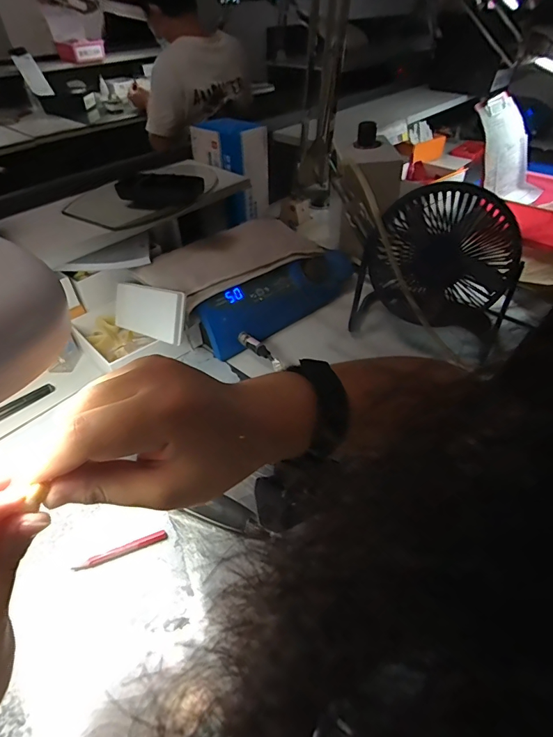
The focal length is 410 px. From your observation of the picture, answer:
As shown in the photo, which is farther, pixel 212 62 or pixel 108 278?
pixel 212 62

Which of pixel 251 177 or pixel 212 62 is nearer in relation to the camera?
pixel 251 177

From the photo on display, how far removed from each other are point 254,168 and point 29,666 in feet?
2.29

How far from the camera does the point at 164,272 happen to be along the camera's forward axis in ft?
1.77

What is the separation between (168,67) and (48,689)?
1.65 metres

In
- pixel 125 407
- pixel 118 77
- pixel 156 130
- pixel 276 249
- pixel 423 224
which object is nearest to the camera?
pixel 125 407

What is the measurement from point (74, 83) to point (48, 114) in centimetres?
37.9

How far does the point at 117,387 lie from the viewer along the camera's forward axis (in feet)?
0.64

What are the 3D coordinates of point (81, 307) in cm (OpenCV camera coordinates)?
(-26.5, -8.3, 55.5)

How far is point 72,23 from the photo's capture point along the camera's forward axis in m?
1.78

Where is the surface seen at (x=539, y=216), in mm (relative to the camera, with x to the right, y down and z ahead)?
(475, -275, 739)

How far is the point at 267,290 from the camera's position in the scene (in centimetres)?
55.7

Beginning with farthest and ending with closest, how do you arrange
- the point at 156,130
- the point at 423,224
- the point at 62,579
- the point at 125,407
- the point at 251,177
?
the point at 156,130, the point at 251,177, the point at 423,224, the point at 62,579, the point at 125,407

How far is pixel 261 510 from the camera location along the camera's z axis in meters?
0.27

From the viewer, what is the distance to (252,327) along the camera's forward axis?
21.39 inches

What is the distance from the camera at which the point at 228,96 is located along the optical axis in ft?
4.91

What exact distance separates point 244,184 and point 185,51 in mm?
1068

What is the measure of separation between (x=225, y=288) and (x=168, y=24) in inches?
57.27

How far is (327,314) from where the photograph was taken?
59.4cm

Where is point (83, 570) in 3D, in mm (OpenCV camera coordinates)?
(-161, 168, 339)

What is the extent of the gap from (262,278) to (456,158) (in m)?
0.96

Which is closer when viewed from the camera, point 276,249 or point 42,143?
point 276,249

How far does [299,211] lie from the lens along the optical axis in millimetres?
794
